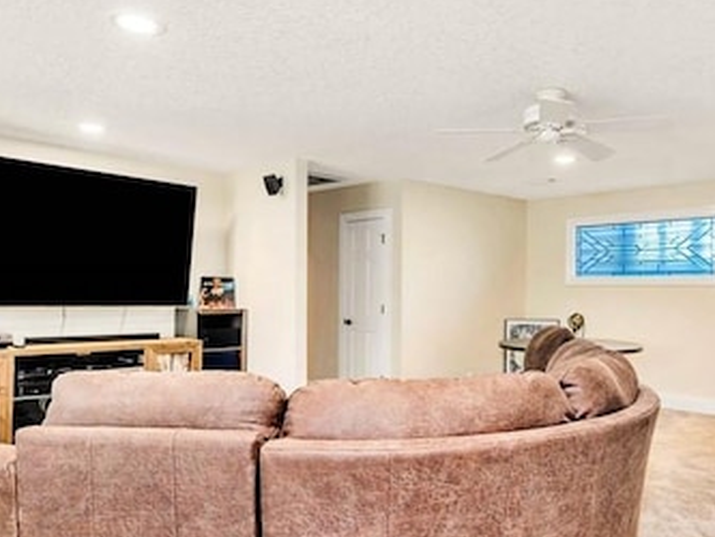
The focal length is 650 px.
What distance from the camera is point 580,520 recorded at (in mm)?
1382

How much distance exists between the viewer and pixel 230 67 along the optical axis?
338 centimetres

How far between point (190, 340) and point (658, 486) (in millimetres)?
3587

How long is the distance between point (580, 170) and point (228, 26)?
149 inches

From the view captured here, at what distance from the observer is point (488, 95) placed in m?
3.65

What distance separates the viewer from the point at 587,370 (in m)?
1.57

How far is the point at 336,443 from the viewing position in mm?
1299

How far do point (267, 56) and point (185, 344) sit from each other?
2.74 meters

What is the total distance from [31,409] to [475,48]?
3.73 m

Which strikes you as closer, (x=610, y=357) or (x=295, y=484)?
(x=295, y=484)

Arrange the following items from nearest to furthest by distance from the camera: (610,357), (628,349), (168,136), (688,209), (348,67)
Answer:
(610,357) → (348,67) → (628,349) → (168,136) → (688,209)

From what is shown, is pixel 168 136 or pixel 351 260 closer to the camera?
pixel 168 136

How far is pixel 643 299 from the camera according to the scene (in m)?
6.44

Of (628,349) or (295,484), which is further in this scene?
(628,349)

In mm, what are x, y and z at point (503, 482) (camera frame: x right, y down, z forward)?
(305, 445, 1296)

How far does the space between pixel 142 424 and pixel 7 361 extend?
3.52m

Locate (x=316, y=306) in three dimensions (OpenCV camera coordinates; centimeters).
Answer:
(-42, 43, 720)

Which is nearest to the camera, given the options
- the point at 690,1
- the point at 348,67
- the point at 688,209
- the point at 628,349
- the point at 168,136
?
the point at 690,1

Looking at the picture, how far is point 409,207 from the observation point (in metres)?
6.39

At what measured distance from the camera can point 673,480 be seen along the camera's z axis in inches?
144

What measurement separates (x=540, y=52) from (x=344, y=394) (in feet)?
7.27

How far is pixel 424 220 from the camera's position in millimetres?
6516

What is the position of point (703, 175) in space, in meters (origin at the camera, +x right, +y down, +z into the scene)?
(3.12, -0.83, 5.71)
